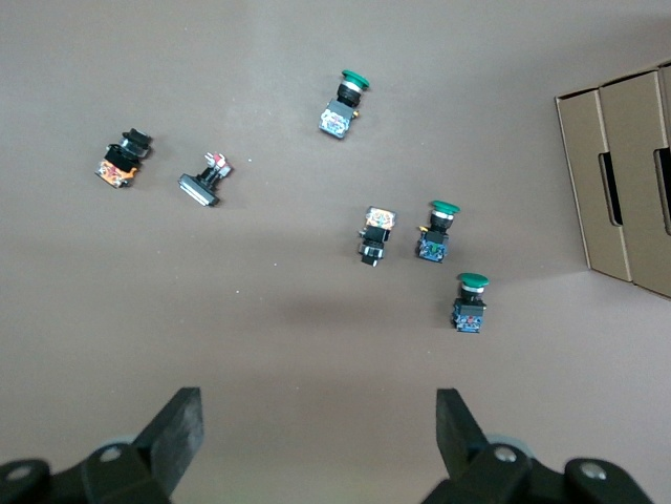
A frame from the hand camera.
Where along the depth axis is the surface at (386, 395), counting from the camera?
24.0 inches

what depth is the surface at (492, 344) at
23.3 inches

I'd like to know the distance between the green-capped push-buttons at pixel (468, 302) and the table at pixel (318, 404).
10.6 inches

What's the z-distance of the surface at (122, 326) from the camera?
23.1 inches

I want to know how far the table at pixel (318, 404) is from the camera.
24.1 inches

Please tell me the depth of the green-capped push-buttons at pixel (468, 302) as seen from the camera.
21.9 inches

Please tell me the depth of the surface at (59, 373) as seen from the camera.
23.7 inches

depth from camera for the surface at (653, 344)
23.4 inches

